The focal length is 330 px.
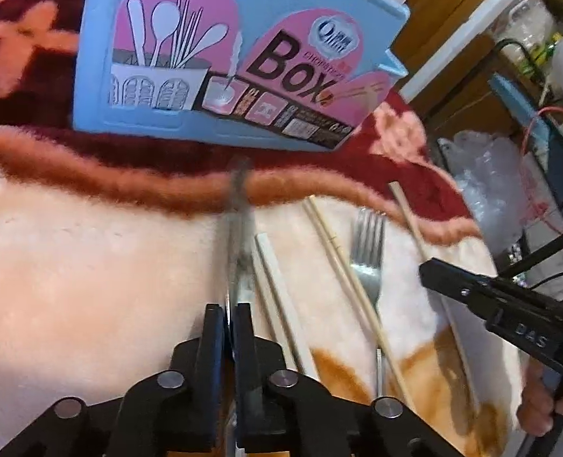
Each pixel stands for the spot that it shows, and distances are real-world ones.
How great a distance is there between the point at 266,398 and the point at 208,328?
0.114 feet

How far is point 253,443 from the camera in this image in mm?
65

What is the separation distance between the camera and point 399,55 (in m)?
1.295

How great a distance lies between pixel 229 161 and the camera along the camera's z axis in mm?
173

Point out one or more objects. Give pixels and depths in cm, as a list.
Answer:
- thin metal utensil (238, 231): 15.1 cm

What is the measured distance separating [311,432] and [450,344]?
19.0 centimetres

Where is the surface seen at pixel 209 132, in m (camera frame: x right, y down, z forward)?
(-0.037, -0.051, 0.167)

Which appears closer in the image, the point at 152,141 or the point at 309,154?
the point at 152,141

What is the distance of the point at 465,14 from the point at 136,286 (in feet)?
5.232

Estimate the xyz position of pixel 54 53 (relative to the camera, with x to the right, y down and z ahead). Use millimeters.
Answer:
(-131, -107, 144)

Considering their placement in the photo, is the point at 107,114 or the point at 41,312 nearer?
the point at 41,312

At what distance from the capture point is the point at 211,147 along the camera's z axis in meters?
0.171

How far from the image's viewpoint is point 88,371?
0.302 feet

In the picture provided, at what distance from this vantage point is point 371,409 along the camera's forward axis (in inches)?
2.76

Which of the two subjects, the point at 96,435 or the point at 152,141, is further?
the point at 152,141

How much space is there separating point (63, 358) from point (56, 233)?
0.157 ft

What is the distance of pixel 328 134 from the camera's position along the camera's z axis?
0.699ft

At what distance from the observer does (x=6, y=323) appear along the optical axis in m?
0.082
